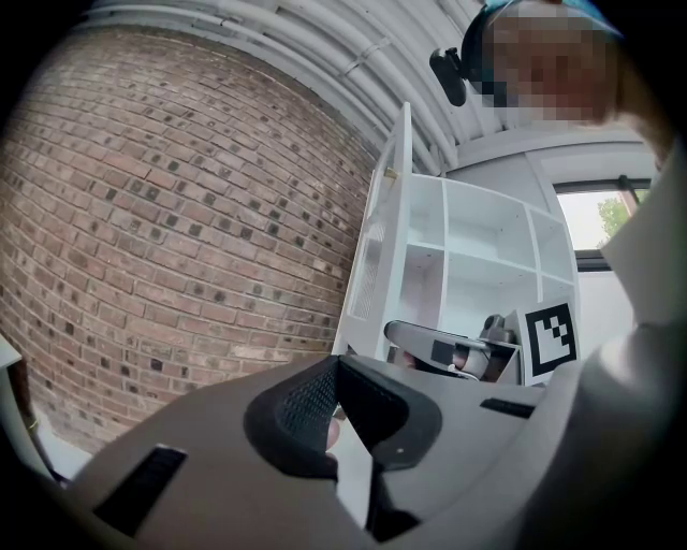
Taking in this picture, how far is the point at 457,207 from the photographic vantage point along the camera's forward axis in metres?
0.633

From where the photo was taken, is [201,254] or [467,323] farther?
[467,323]

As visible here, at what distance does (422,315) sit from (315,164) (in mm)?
843

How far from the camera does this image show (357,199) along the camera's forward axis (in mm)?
891

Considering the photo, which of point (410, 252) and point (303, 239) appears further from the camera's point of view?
point (303, 239)

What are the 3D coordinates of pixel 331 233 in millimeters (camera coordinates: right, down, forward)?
(-50, -195, 762)

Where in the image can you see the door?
(381,248)

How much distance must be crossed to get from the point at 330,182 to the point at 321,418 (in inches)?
34.95

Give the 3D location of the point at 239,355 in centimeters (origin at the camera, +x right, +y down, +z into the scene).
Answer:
(-36.6, 29.2, 49.1)

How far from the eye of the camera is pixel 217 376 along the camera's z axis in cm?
42.9

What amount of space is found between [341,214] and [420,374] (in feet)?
2.688

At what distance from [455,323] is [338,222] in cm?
72.7

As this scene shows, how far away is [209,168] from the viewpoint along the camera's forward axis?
0.421 meters

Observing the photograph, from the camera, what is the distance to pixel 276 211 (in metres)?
0.592

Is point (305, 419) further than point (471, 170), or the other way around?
point (471, 170)

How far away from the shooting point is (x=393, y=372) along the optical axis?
8.1 cm

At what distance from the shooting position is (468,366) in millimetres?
120

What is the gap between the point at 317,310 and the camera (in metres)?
0.705
